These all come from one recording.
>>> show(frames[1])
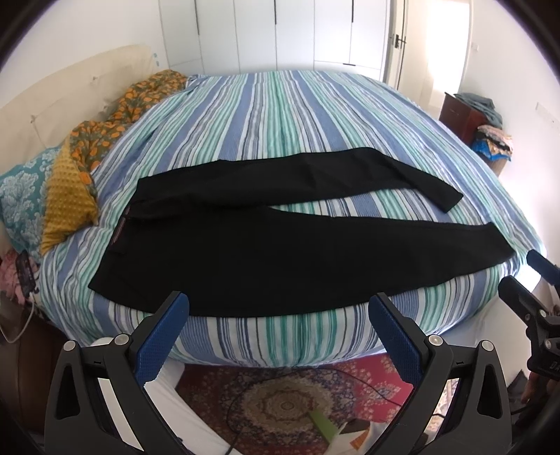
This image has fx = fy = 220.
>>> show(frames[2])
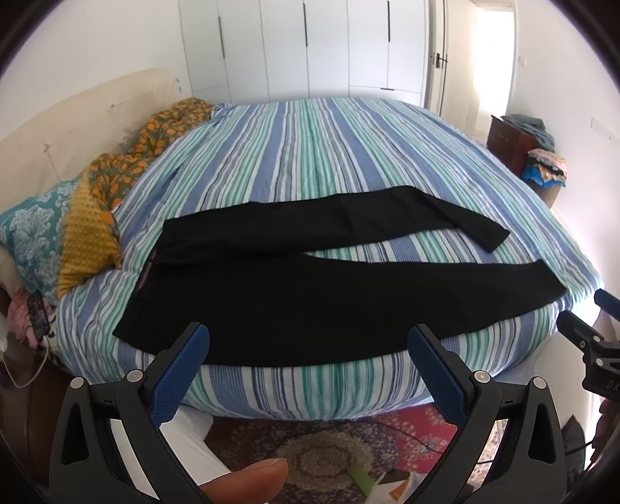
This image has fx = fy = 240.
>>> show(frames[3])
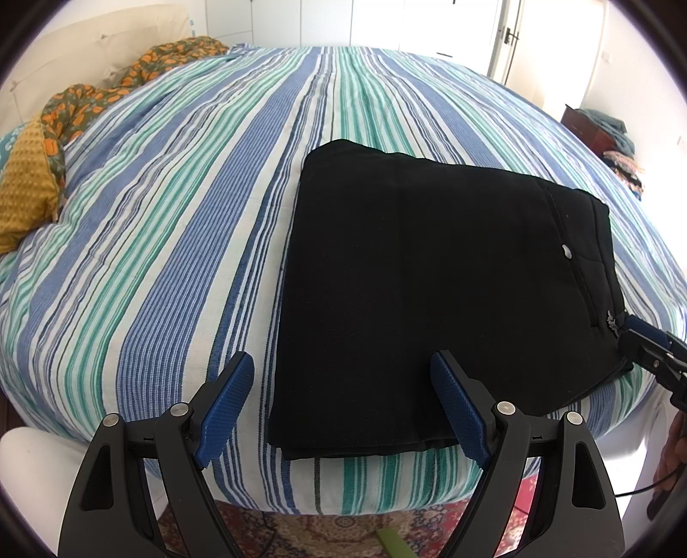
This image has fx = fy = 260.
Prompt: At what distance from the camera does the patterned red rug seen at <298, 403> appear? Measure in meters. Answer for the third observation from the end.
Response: That's 0.514m.

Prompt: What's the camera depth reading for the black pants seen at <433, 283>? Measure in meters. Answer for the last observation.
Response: Roughly 0.131m from the viewpoint.

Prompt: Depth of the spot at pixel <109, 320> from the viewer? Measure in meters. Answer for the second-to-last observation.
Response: Approximately 0.332m.

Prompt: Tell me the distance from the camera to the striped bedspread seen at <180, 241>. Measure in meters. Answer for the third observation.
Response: I'd estimate 0.183m.

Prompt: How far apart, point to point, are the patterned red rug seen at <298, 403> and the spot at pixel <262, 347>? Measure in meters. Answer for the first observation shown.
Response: Around 0.462m, point to point.

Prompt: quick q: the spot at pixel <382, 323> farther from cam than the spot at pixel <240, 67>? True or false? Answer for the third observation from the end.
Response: false

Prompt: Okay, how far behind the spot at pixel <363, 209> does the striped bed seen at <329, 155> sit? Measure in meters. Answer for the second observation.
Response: Roughly 0.217m farther from the camera.

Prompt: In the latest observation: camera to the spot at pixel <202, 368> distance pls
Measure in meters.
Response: Maybe 0.124m.

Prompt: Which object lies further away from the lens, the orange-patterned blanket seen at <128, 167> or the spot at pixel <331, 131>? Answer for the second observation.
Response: The spot at pixel <331, 131> is deeper.

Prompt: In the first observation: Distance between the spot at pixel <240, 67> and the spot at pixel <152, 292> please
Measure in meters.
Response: Roughly 2.277m.

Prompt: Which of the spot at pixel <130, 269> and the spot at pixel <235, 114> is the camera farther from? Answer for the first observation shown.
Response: The spot at pixel <235, 114>, it's more distant.

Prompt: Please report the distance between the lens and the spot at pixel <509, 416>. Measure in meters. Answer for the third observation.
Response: I'd say 0.062m.

